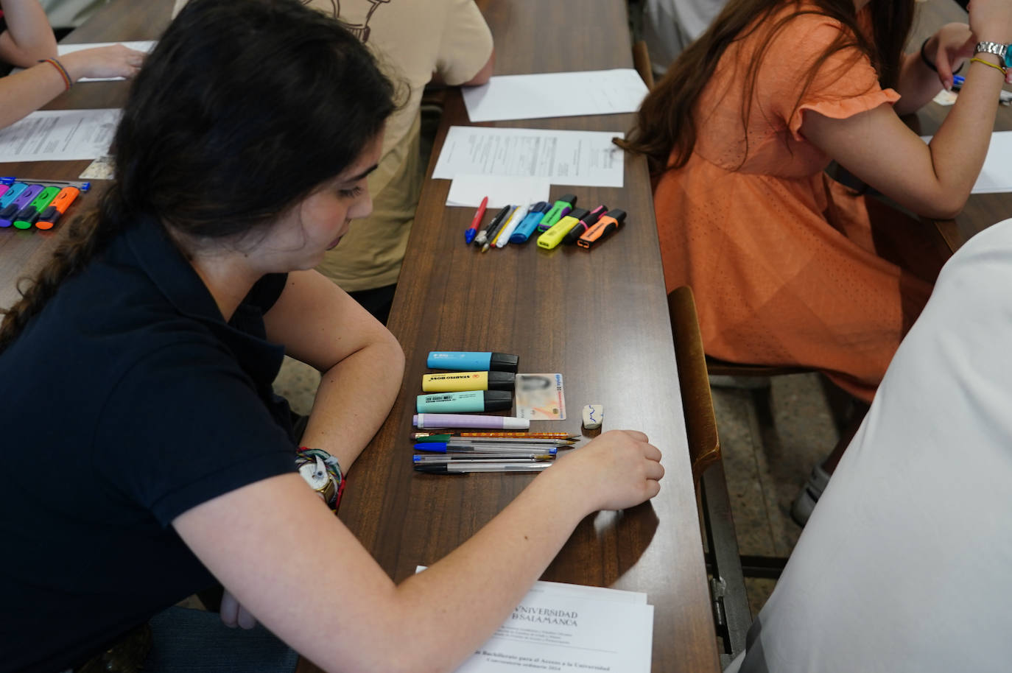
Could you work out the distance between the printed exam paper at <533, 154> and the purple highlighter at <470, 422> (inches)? 24.8 in
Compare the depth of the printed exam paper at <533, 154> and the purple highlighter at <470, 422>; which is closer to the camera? the purple highlighter
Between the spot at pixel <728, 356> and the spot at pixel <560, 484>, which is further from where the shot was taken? the spot at pixel <728, 356>
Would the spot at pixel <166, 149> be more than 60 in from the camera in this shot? no
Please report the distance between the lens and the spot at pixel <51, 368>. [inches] 38.8 in
